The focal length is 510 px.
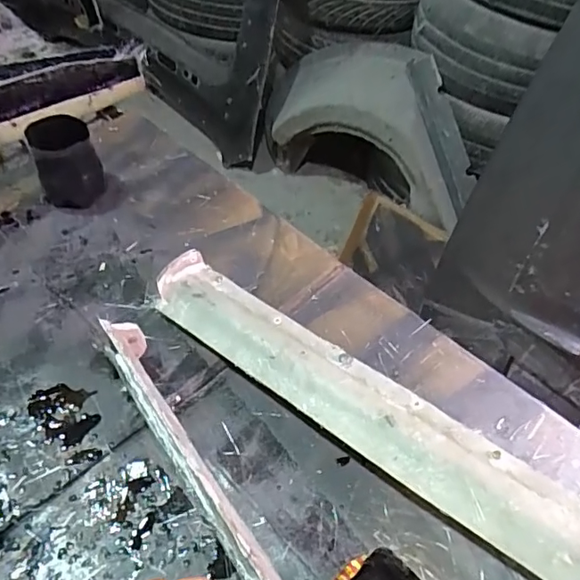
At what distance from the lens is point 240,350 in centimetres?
67.3

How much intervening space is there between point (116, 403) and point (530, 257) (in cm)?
87.0

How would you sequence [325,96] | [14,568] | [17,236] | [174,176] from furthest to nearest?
[325,96]
[174,176]
[17,236]
[14,568]

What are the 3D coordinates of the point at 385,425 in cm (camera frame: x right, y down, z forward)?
(11.1, 15.8, 60.1)

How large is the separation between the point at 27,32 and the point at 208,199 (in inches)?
28.46

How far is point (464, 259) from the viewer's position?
119.6 cm

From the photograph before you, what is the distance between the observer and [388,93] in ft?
5.201

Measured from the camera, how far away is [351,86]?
164.6 centimetres

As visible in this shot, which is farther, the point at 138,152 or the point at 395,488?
the point at 138,152

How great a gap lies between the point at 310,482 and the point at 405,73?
1353 mm

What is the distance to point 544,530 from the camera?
1.730 ft

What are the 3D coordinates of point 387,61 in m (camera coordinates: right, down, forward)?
(0.307, -0.725, 1.631)

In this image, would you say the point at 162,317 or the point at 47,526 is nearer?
the point at 47,526

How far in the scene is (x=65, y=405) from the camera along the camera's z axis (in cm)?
64.5

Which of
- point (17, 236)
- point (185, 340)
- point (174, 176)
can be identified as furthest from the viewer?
point (174, 176)

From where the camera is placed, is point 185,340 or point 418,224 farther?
point 418,224

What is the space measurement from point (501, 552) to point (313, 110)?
4.832 ft

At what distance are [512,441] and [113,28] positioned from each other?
2227mm

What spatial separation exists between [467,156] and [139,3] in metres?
1.881

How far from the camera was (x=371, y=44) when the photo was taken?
67.64 inches

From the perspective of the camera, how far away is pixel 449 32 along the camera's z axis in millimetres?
1476

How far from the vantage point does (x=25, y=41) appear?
1184 mm

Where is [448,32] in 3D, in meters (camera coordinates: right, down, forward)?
(0.454, -0.737, 1.476)
